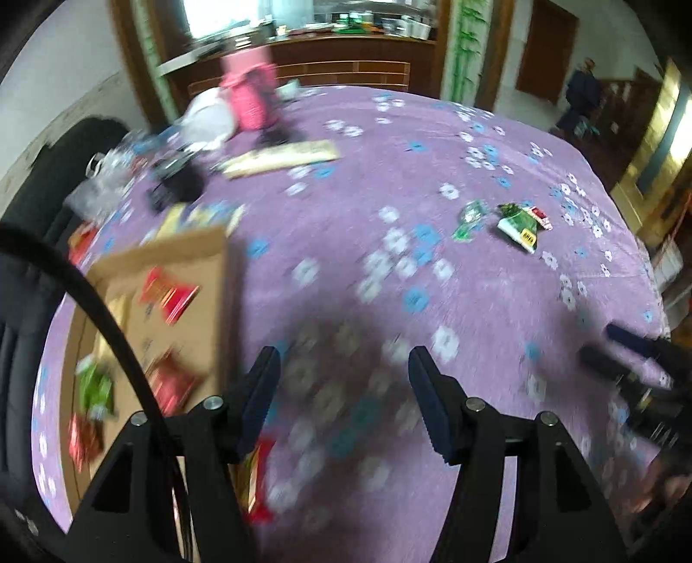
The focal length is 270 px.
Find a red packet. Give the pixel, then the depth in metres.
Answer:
(255, 481), 0.129 metres

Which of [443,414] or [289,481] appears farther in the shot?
[289,481]

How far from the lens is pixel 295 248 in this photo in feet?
0.78

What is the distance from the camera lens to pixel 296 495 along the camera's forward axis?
135 mm

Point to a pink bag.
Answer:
(253, 93)

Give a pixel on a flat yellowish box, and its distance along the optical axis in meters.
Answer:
[281,158], 0.291 meters

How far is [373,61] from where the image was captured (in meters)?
0.73

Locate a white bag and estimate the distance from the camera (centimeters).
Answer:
(208, 121), 29.8 centimeters

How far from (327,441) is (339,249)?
0.519 feet

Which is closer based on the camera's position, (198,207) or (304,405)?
(304,405)

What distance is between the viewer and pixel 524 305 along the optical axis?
205 mm

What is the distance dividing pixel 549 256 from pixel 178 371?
0.37 meters

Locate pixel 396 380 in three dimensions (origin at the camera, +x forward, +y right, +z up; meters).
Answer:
(0.179, 0.038, -0.067)

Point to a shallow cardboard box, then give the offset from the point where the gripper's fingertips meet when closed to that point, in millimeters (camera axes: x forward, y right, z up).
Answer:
(186, 260), offset (87, -146, 58)

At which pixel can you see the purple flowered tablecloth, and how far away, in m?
[346,182], 0.284 m

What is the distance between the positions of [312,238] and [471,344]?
0.549 ft

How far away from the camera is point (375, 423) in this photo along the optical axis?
0.537 feet

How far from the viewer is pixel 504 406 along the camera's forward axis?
6.39 inches

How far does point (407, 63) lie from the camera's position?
0.73 m

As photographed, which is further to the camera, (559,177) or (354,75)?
(354,75)

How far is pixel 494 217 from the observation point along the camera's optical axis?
260 millimetres

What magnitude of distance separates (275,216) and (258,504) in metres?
0.26

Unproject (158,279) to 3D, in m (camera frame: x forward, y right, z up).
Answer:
(0.199, -0.167, 0.005)
